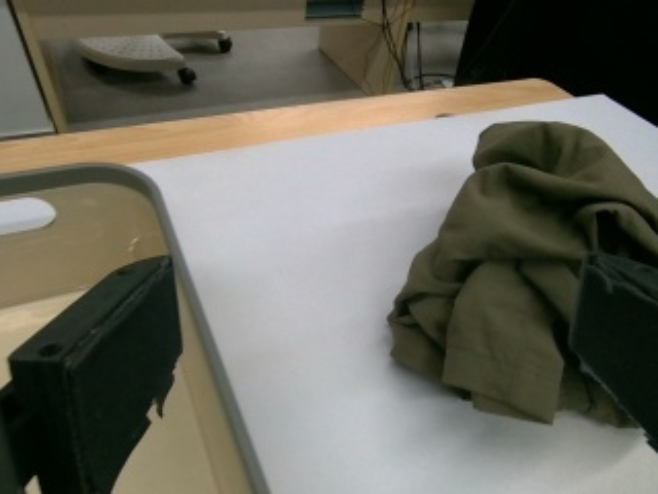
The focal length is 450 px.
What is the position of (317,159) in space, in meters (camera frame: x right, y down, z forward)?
(-0.011, -0.083, 0.426)

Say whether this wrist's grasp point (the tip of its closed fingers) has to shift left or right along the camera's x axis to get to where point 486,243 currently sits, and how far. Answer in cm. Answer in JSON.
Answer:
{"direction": "right", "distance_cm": 7.4}

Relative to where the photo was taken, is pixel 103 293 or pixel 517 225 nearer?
pixel 103 293

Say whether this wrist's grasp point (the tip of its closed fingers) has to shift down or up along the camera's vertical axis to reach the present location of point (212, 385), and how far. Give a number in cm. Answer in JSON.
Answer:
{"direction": "down", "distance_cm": 4.7}

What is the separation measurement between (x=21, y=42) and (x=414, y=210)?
123.1 cm

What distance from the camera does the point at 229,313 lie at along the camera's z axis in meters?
0.292

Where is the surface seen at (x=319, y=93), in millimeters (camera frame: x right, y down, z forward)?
(-38, -622, 1811)

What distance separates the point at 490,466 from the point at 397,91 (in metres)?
1.747

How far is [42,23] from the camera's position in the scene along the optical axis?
1.143 meters

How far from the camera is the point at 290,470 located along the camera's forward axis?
230 mm

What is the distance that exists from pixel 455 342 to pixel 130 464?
6.84 inches

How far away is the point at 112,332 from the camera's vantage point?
0.068 metres

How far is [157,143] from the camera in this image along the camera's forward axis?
0.445 meters

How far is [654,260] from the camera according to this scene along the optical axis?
0.214 metres

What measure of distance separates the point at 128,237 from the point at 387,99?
410 mm

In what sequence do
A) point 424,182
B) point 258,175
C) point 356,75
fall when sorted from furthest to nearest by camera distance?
point 356,75 > point 424,182 > point 258,175

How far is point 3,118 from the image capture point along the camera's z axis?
122.4 centimetres

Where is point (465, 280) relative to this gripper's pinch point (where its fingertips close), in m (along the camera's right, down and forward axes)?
(0.066, 0.011, 0.134)

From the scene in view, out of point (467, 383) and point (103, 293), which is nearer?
point (103, 293)

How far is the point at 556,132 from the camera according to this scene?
27.9 centimetres

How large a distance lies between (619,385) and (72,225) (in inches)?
10.55

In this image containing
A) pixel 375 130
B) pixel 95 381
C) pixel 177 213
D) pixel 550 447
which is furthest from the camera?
pixel 375 130

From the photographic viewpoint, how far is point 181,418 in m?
0.236

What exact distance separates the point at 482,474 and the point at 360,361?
0.297ft

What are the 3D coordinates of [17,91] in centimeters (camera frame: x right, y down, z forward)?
(-84.4, -42.0, 119.5)

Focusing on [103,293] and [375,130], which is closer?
[103,293]

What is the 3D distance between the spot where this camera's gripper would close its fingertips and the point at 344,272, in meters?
0.217
